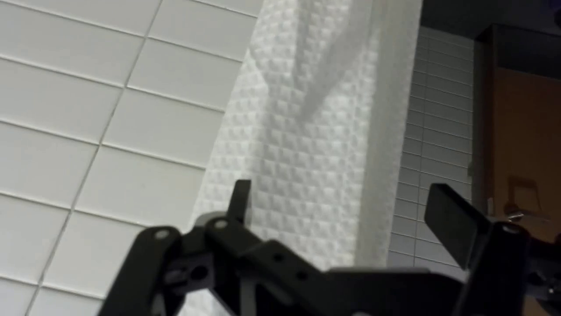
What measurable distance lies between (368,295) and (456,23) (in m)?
1.978

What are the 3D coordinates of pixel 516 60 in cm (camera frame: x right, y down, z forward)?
(116.4, -48.1, 159.4)

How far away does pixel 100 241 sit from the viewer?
1.078 ft

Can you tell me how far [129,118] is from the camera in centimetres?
37.2

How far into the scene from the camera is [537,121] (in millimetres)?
1479

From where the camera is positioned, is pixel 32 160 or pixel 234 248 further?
pixel 32 160

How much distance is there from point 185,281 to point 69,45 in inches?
15.82

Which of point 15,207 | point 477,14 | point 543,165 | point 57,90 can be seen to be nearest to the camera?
point 15,207

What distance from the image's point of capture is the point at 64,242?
0.325 meters

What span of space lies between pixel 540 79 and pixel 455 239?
1908mm

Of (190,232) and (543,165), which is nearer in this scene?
(190,232)

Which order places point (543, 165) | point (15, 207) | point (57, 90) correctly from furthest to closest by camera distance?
point (543, 165), point (57, 90), point (15, 207)

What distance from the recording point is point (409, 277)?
0.302 feet

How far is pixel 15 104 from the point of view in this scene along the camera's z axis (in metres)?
0.361

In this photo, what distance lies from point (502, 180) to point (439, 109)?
43.8cm

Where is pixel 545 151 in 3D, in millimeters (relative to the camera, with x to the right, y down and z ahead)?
(1170, -28, 1427)

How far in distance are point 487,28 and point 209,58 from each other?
180.6cm

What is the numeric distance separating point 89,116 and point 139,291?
0.348m

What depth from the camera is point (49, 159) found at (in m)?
0.347

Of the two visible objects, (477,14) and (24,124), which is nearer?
(24,124)

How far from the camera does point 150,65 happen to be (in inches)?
15.58

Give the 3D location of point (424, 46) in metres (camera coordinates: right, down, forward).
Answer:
(0.764, -0.594, 1.712)

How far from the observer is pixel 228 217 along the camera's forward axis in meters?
0.118
